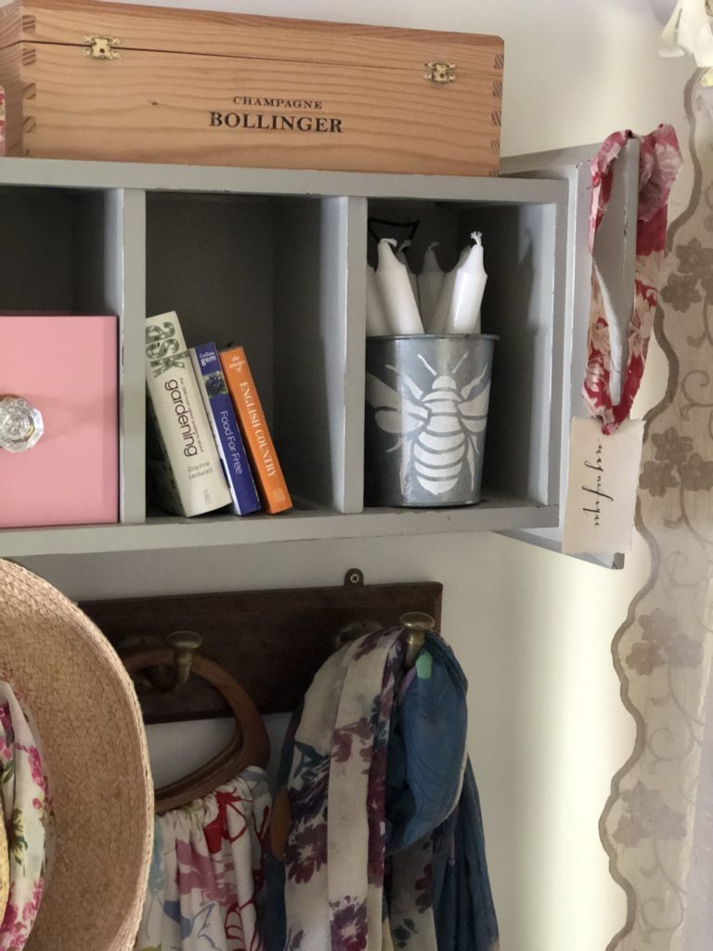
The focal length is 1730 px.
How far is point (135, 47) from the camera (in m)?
1.30
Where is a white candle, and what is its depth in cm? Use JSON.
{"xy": [468, 292], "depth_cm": 139.9}
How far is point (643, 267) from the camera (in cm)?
139.3
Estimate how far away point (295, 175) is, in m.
1.32
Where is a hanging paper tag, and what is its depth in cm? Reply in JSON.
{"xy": [602, 487], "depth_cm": 137.6}
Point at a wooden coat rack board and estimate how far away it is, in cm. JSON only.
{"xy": [256, 637], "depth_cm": 157.8}
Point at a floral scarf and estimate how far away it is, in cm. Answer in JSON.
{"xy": [646, 268], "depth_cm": 139.4}
